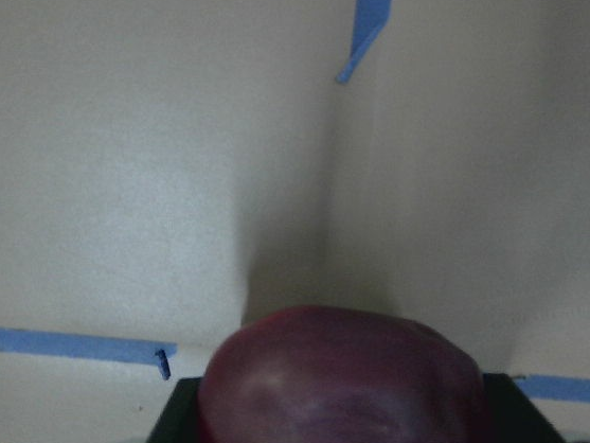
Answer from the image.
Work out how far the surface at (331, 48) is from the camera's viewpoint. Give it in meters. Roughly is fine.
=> The camera is 0.14 meters from the surface at (331, 48).
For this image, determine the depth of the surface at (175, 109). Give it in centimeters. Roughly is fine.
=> I'd estimate 15 centimeters.
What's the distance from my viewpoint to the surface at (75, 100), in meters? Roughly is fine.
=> It's roughly 0.15 meters from the lens.
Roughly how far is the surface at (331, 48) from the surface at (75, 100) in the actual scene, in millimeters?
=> Somewhere around 80 millimeters.
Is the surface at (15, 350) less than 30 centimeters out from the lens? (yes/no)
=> Yes.
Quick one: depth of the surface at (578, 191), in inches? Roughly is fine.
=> The depth is 6 inches.
